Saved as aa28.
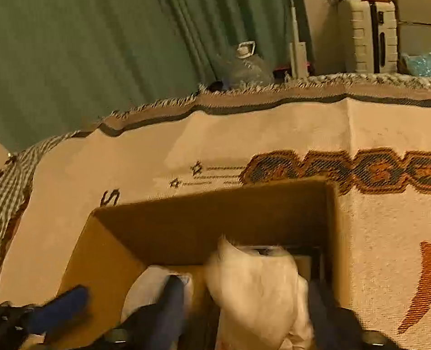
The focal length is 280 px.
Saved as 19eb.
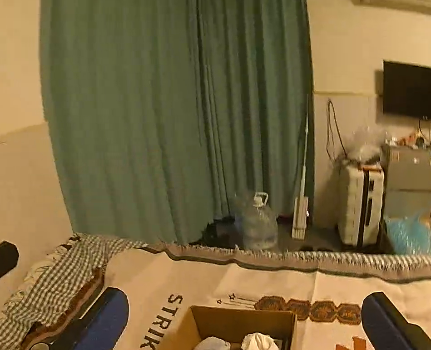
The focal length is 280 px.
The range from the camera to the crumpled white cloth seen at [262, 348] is 42 centimeters.
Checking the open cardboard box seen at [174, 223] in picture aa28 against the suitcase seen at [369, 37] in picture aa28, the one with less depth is the open cardboard box.
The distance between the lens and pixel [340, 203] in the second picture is 198 centimeters.
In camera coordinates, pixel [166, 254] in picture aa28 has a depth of 28 centimeters.
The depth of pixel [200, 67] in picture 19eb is 227 centimeters.
